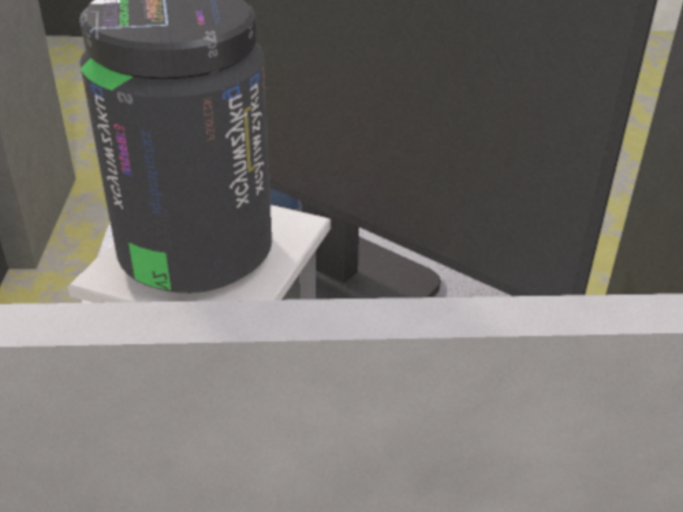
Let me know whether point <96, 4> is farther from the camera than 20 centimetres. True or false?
True.
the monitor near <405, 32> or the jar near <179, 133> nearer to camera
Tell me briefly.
Looks like the jar.
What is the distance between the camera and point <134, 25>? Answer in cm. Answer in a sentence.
Point <134, 25> sits about 32.3 centimetres away.
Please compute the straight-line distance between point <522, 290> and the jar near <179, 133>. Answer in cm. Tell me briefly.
Approximately 43.4 centimetres.
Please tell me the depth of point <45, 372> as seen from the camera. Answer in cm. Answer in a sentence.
Its depth is about 27.0 centimetres.
